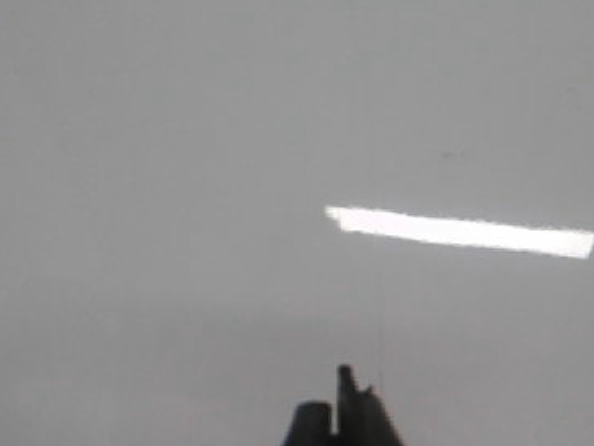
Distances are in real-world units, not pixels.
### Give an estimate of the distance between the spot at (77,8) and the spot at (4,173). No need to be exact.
It comes to 7 centimetres.

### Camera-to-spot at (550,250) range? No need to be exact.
Looks like 31 centimetres.

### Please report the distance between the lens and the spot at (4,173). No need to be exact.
Close to 34 centimetres.

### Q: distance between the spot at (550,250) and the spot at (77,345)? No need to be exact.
My estimate is 19 centimetres.

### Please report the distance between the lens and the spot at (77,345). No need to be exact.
Depth: 33 centimetres.

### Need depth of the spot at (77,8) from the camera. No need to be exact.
The camera is 34 centimetres from the spot at (77,8).

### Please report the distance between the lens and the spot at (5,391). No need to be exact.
Maybe 33 centimetres.

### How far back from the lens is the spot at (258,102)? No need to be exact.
33 centimetres or so.

